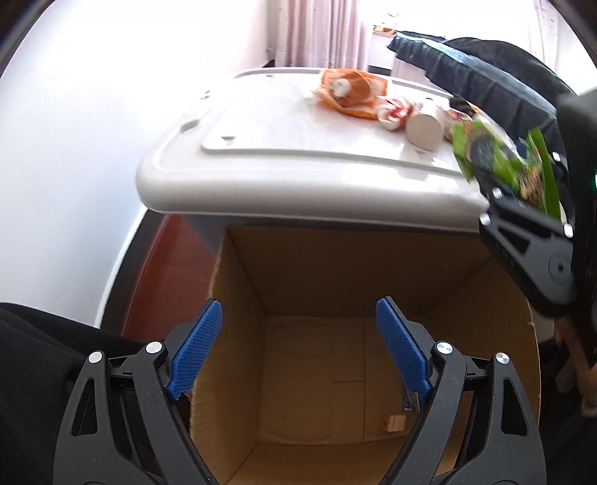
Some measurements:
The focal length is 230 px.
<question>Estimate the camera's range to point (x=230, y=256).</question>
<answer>About 23 cm.</answer>
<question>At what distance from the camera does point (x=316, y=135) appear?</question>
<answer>Depth: 23 cm.</answer>
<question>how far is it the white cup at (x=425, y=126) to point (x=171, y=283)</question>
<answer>Somewhere around 60 cm.</answer>
